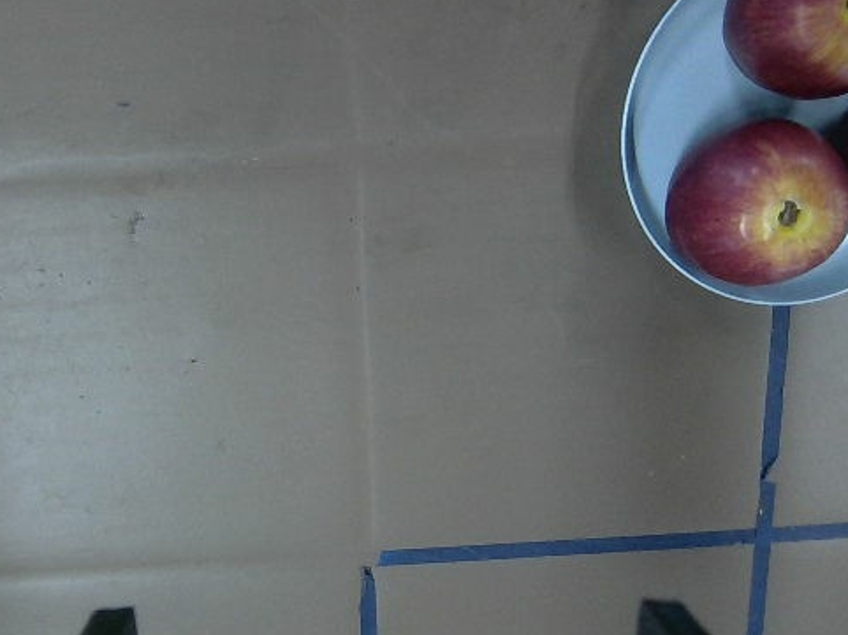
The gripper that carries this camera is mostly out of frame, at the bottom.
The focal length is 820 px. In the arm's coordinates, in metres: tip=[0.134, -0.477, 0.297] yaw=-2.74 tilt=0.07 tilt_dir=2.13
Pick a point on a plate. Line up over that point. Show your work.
Plate: at (688, 92)
Spot straight below the gripper: (341, 344)
Offset right in the image ≈ 0.181 m
Offset up in the image ≈ 0.130 m
Image right, in the arm's axes = (cos(yaw), sin(yaw)) = (cos(-2.74), sin(-2.74)) = (-0.920, -0.391)
Image up, in the arm's axes = (-sin(yaw), cos(yaw)) = (0.391, -0.920)
Move = offset right * image right + offset up * image up = 0.181 * (-0.920, -0.391) + 0.130 * (0.391, -0.920) = (-0.116, -0.190) m
New position = tip + move = (0.134, -0.477) + (-0.116, -0.190) = (0.018, -0.667) m
Distance to move = sqrt((-0.116)^2 + (-0.190)^2) = 0.223 m
Lined up to begin with (within 0.02 m)? 0.223 >= 0.02, so no
